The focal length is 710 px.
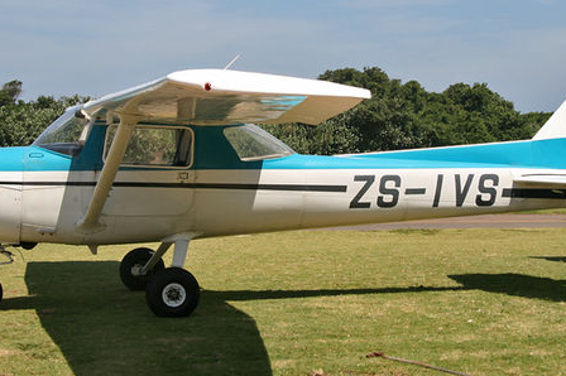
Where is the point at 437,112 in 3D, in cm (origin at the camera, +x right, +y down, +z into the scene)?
(1605, -780, 7290)

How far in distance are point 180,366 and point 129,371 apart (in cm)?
43

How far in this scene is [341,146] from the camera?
48836 millimetres

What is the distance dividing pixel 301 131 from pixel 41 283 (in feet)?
107

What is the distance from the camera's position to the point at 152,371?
598 centimetres

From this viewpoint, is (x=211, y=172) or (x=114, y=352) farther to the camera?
(x=211, y=172)

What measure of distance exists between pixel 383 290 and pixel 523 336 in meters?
2.65

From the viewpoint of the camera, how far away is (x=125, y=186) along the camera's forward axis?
8254 millimetres

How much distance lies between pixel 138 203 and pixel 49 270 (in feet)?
12.2

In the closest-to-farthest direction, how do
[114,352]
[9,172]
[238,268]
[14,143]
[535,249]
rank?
[114,352]
[9,172]
[238,268]
[535,249]
[14,143]

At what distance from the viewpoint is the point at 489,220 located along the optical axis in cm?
2349

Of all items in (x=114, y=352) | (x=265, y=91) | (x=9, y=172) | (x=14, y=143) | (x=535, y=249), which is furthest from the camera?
(x=14, y=143)

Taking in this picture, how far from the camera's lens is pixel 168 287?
7.93 m

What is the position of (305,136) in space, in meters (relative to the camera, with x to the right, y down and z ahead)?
(1.33, -3.09, 42.42)

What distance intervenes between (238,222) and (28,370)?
3.32 metres

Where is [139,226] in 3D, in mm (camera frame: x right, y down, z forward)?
(-1693, 454, 8349)

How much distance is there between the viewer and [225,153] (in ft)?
27.9

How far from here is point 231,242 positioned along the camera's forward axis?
1554cm

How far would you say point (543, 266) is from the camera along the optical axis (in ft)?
37.4

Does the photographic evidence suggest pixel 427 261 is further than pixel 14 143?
No

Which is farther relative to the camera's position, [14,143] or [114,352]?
[14,143]

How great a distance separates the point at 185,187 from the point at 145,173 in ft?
1.60

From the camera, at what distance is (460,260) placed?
39.9 ft
